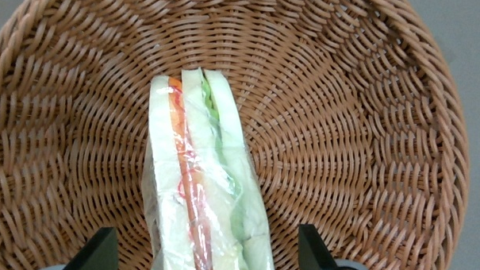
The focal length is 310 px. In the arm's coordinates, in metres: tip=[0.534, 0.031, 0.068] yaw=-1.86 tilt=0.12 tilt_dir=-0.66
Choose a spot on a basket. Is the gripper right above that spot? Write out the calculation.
Basket: at (336, 71)
Where the gripper would land: (205, 216)
Error right in the picture ~ 0.093 m
Error up in the picture ~ 0.081 m
Picture right, in the arm's axes = (cos(yaw), sin(yaw)) = (cos(-1.86), sin(-1.86)) = (-0.285, -0.958)
Picture up, in the arm's axes = (-sin(yaw), cos(yaw)) = (0.958, -0.285)
Move = error right * picture right + error up * picture up = 0.093 * (-0.285, -0.958) + 0.081 * (0.958, -0.285) = (0.051, -0.112) m
Goal = tip + move = (0.534, 0.031) + (0.051, -0.112) = (0.585, -0.081) m
Length of the move = sqrt(0.051**2 + (-0.112)**2) = 0.123 m
Lined up (within 0.02 m)? 0.123 >= 0.02, so no
